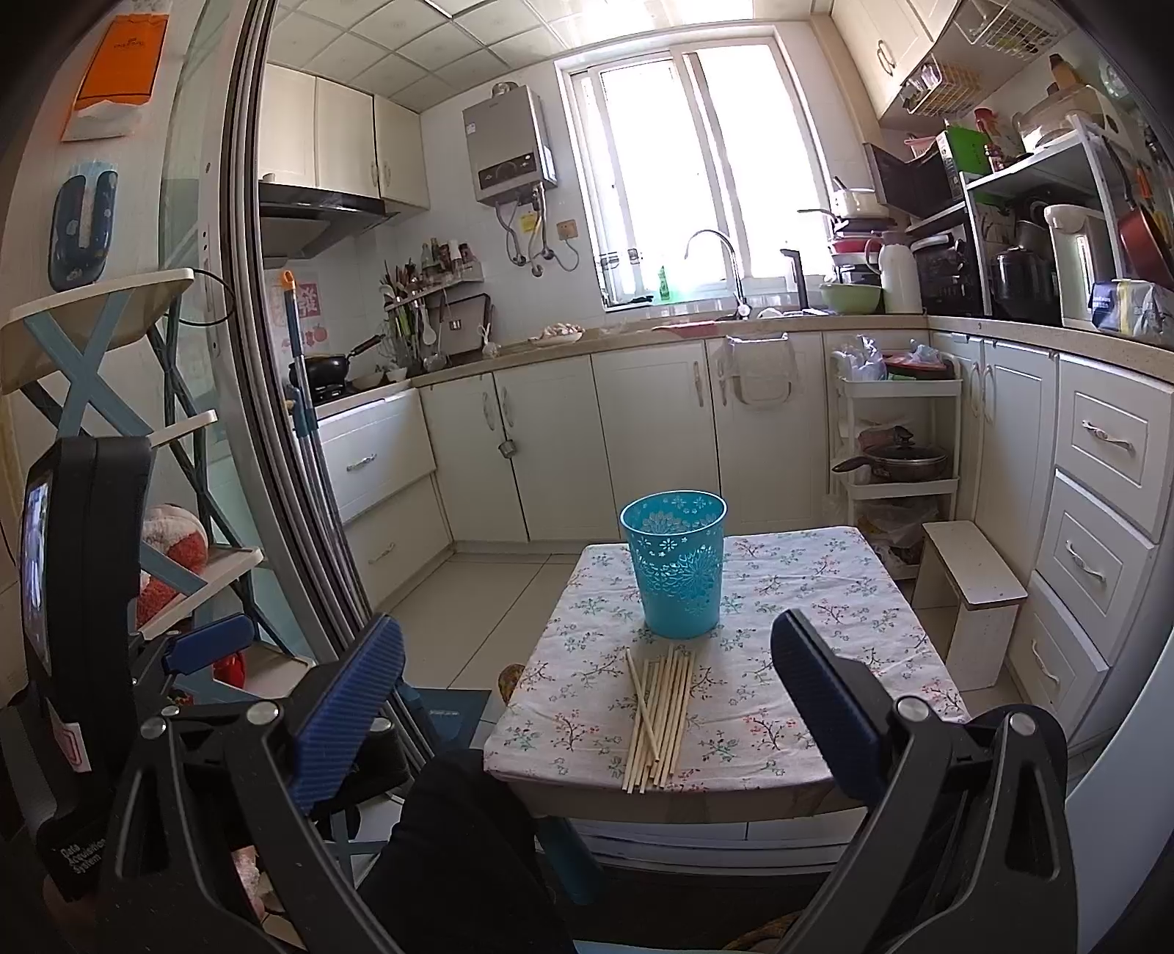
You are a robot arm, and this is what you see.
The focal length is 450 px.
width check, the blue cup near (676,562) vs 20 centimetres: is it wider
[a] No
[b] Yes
a

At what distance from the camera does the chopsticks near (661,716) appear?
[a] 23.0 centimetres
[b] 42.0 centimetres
b

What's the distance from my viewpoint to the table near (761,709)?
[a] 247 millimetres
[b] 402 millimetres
b

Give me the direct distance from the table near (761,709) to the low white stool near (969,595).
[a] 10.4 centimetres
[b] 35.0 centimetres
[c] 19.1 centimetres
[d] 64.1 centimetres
d

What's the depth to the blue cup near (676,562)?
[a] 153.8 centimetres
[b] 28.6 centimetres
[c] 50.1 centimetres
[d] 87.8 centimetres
c

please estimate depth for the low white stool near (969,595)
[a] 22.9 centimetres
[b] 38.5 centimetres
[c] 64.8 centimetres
c

